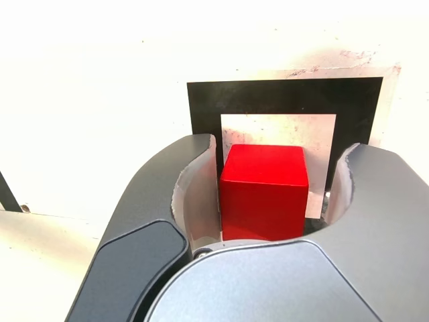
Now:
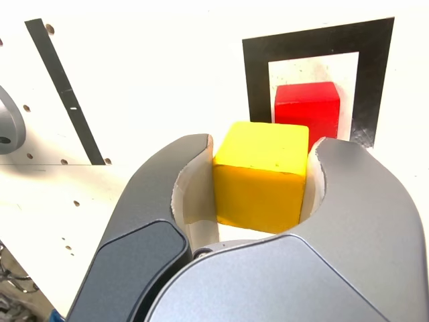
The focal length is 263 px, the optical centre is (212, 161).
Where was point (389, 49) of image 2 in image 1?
[373, 115]
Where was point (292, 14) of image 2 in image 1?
[252, 58]
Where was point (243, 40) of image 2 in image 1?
[189, 84]
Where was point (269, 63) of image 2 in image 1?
[222, 115]
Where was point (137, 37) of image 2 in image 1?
[52, 65]
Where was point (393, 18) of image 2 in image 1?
[381, 78]
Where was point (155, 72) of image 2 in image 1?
[78, 110]
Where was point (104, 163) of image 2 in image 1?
[21, 210]
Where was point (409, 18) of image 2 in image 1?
[400, 81]
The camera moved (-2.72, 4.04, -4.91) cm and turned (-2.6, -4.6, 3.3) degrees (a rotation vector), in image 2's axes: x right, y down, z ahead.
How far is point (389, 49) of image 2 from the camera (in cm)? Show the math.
Match in image 1: (373, 115)
Lens distortion: small
Without the rotation = (373, 115) rotated by (2.6, 4.6, -3.3) degrees = (402, 89)
Shift in y = 89 - 49 = 40 px
Pixels from centre = 89 - 161 = -72 px
Depth = (focal length × move down - pixels from centre × move ahead) / shift = (263 × 4.04 - (-72) × (-4.91)) / 40 = (1062.52 - 353.52) / 40 = 709 / 40 = 17.7 cm
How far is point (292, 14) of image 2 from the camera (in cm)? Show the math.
Match in image 1: (252, 58)
Lens distortion: small
Without the rotation = (252, 58) rotated by (2.6, 4.6, -3.3) degrees = (268, 39)
Shift in y = 39 - 14 = 25 px
Pixels from centre = 39 - 161 = -122 px
Depth = (focal length × move down - pixels from centre × move ahead) / shift = (263 × 4.04 - (-122) × (-4.91)) / 25 = (1062.52 - 599.02) / 25 = 463.5 / 25 = 18.5 cm
